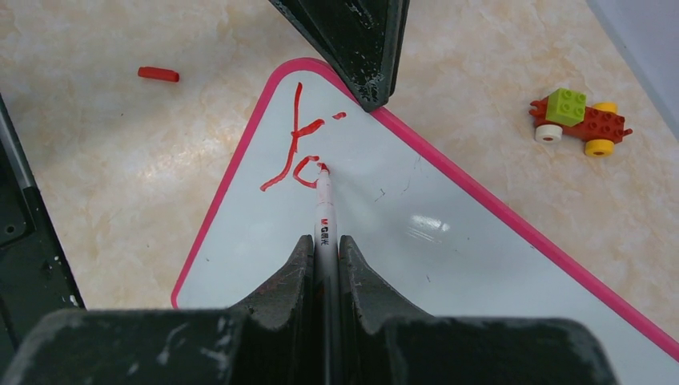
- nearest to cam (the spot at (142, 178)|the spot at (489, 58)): spot at (142, 178)
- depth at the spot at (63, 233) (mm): 359
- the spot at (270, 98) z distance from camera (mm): 186
